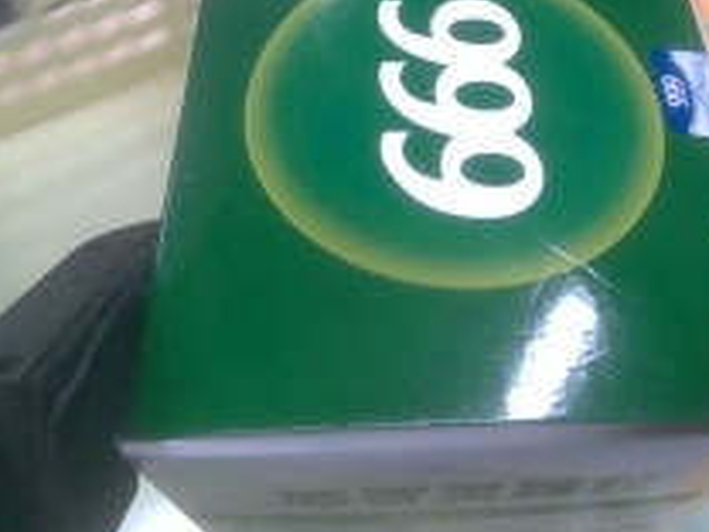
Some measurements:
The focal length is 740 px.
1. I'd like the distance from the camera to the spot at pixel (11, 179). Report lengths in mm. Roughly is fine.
The camera is 304 mm from the spot at pixel (11, 179).
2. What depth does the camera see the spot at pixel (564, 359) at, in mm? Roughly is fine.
68 mm, roughly.
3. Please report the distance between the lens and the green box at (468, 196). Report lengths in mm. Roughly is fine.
The depth is 75 mm.
